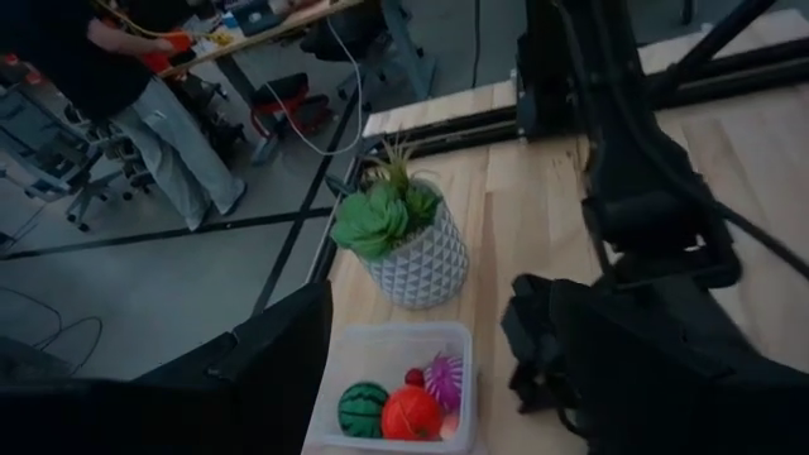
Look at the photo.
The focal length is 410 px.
Q: What forward distance along the gripper's axis separates the fingertips from the green striped ball seen at (363, 398)?
a: 249 millimeters
b: 75 millimeters
c: 112 millimeters
d: 167 millimeters
A: a: 249 millimeters
Q: After a 100 millimeters push forward along its pointing axis, is the end effector still shy of the red-orange ball seen at (411, 411)?
a: No
b: Yes
A: b: Yes
Q: how much to nudge the hand left or right for the green striped ball seen at (363, 398)
a: 57 millimeters to the right
b: 57 millimeters to the left
A: b: 57 millimeters to the left
